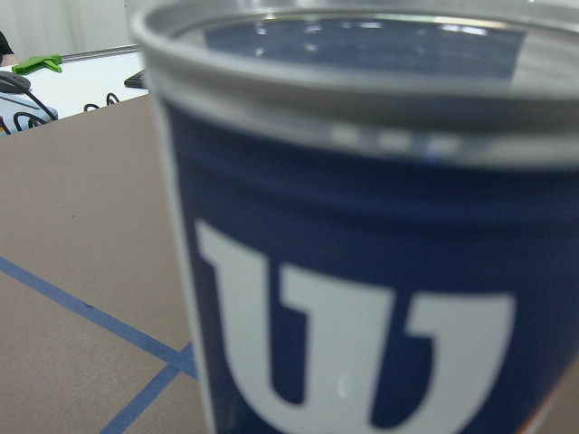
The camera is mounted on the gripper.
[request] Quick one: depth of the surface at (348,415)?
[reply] The depth is 15.2 cm.
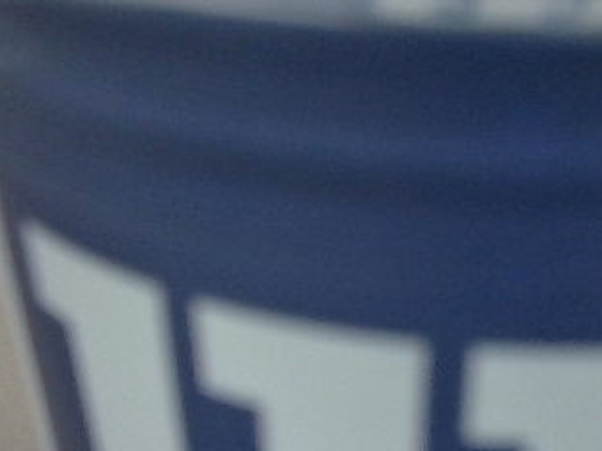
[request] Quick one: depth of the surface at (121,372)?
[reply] The depth is 18.6 cm.
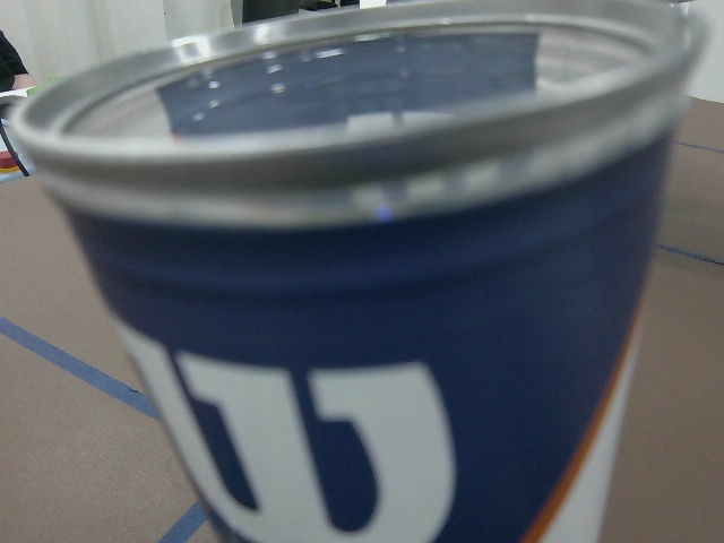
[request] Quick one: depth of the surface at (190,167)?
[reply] The depth is 14.8 cm.
